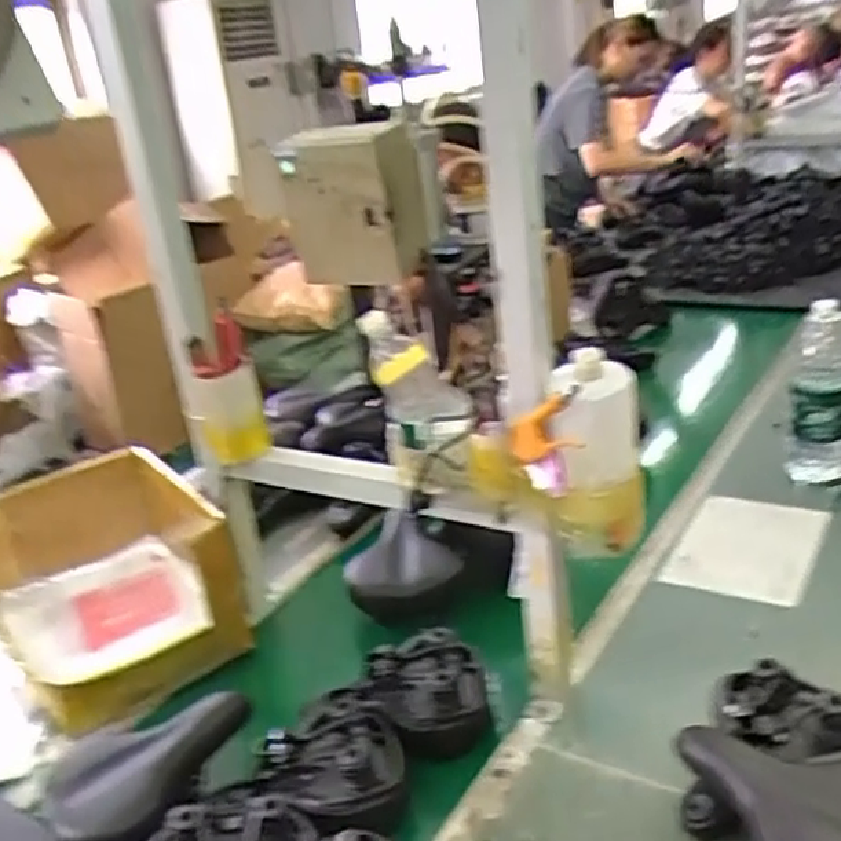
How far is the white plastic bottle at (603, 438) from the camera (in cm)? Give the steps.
Edge pixels: (593, 346), (604, 556)
Physical size ~ 23.6 cm
Size in the image = sqrt((604 - 593)**2 + (556 - 346)**2) = 210 px
Focal length ~ 910 px
Distance from the camera = focal length * physical size / size in the image = 910 * 23.6 / 210 = 102.3 cm
